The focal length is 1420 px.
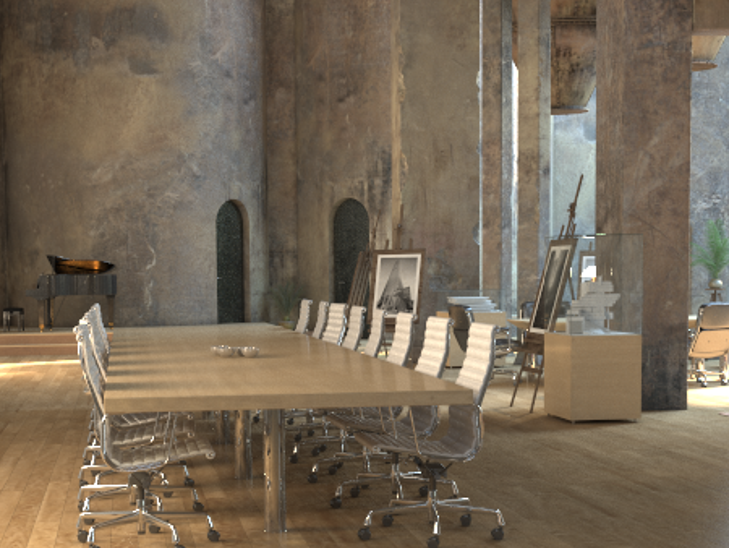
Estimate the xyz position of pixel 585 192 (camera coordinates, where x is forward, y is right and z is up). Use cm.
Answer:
(2879, 432, 157)

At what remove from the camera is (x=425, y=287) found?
773 inches

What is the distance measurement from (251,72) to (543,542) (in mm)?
20986

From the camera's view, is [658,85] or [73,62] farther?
[73,62]

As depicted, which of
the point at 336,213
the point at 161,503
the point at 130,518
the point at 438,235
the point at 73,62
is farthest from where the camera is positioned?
the point at 336,213

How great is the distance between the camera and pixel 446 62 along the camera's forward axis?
64.6 ft

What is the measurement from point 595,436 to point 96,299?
15.9 meters

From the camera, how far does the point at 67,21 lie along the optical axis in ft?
83.4

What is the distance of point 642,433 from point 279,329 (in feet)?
11.3

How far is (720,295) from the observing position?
1915 cm

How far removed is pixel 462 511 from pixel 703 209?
1370 centimetres

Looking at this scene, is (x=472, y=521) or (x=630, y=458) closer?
(x=472, y=521)

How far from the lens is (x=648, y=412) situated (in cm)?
1270

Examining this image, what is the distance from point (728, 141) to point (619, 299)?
35.4m

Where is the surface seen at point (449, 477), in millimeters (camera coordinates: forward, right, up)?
(8809, 525, -1260)

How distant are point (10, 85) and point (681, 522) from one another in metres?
21.3

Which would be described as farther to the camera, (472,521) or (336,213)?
(336,213)

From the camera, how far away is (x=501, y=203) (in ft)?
68.2

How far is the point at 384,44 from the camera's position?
86.5ft

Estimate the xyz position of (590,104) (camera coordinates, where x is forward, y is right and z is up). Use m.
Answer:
(28.80, 4.38, 3.27)

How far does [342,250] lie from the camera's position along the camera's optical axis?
88.6 feet

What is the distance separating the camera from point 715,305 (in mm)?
15141

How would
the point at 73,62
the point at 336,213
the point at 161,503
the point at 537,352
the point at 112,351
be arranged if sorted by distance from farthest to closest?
the point at 336,213 > the point at 73,62 > the point at 537,352 > the point at 112,351 > the point at 161,503
